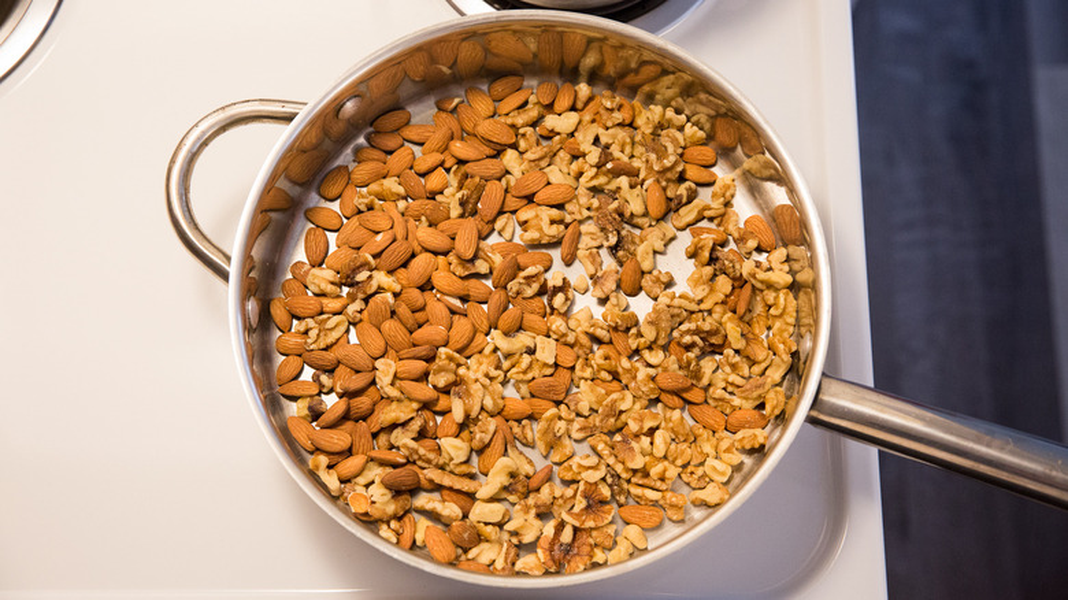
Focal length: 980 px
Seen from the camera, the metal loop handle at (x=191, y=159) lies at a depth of 52.4cm.
